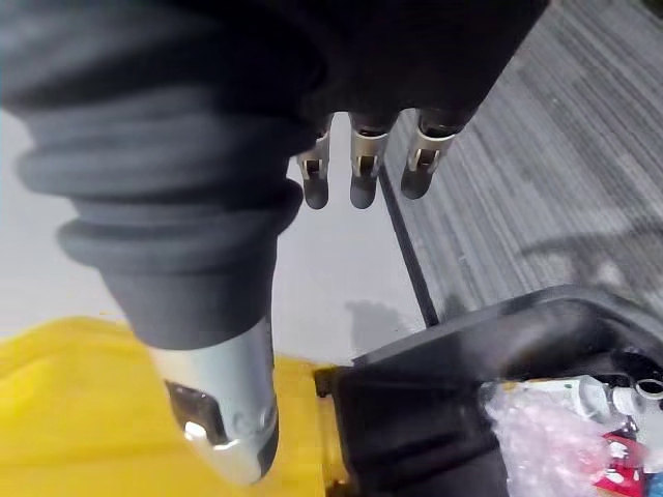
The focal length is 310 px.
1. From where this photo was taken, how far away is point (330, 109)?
~7.0 centimetres
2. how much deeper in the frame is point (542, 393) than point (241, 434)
~32.4 centimetres
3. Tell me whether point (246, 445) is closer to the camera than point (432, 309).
Yes
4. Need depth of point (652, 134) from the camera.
~51.7 centimetres
